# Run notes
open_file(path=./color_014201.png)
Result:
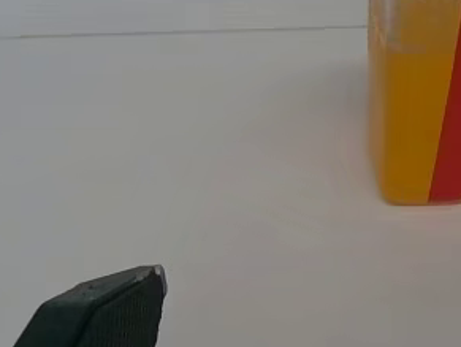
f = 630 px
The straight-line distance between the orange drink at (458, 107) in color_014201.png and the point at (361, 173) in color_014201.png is 4.9 cm.
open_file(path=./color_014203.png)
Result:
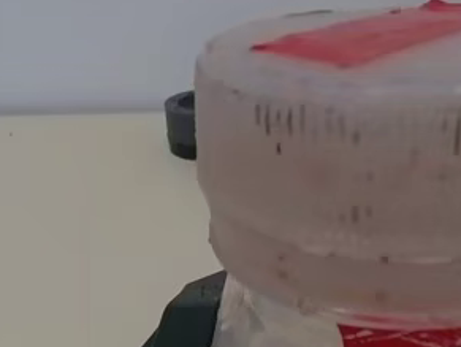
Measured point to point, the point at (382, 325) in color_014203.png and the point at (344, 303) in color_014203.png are 0.4 cm apart.
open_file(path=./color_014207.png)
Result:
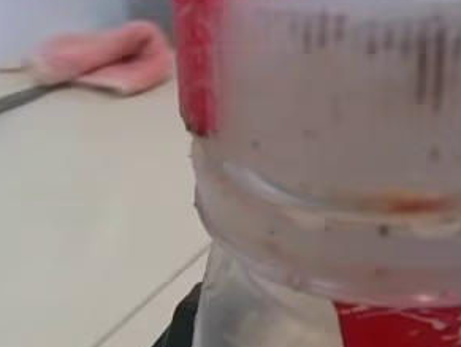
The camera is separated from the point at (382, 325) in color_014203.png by 5.9 cm.
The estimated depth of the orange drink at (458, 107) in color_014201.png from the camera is 17.8 cm.
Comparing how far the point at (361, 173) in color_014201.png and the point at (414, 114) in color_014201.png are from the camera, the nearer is the point at (414, 114) in color_014201.png.
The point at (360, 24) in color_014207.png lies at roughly 6.3 cm from the camera.
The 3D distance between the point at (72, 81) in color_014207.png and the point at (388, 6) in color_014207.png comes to 66.2 cm.
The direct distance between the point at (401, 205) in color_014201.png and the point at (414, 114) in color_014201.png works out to 3.6 cm.
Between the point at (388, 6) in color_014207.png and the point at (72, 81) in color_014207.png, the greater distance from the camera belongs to the point at (72, 81) in color_014207.png.
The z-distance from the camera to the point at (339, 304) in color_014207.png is 6.1 cm.
